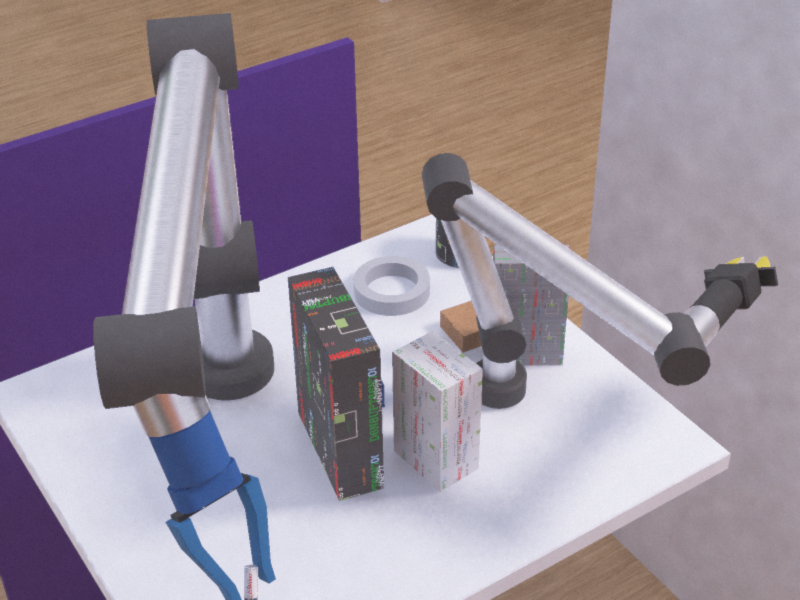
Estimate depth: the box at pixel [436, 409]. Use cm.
151 centimetres

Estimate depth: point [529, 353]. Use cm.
176 centimetres

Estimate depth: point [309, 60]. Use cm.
209 centimetres

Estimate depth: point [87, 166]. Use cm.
196 centimetres

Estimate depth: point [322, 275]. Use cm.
156 centimetres

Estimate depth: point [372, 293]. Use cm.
186 centimetres

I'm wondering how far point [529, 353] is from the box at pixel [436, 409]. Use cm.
28 centimetres

